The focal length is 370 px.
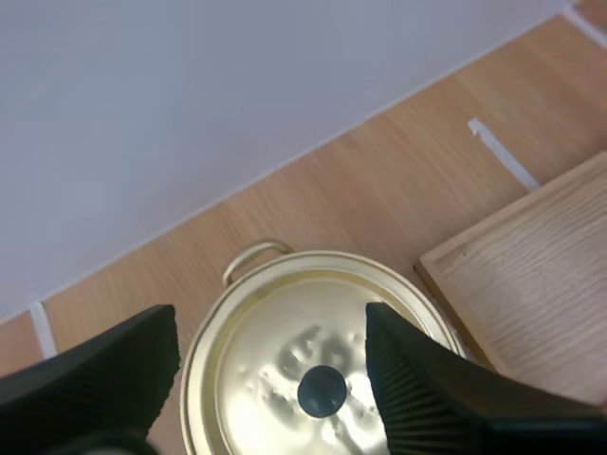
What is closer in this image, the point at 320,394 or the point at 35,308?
the point at 320,394

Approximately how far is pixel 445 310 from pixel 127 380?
10.02 inches

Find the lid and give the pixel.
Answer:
[285,351]

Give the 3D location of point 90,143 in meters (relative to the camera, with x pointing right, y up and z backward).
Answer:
(-0.139, 0.053, -0.232)

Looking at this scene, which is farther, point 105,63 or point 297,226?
point 297,226

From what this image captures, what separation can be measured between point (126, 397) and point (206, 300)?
0.244 metres

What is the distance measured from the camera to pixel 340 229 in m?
0.339

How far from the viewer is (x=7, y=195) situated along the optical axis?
23.3cm

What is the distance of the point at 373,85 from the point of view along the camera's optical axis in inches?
13.17

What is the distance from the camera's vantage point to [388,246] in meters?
0.327

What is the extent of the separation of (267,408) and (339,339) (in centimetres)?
5.9

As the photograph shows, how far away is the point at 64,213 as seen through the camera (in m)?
0.271

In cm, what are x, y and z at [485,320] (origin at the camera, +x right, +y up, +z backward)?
(13.7, -7.4, -28.6)

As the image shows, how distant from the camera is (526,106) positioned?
35.7 centimetres

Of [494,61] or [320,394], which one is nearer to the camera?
[320,394]

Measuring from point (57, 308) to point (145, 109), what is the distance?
233 mm

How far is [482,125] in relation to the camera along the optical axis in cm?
35.6

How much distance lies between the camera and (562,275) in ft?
0.951
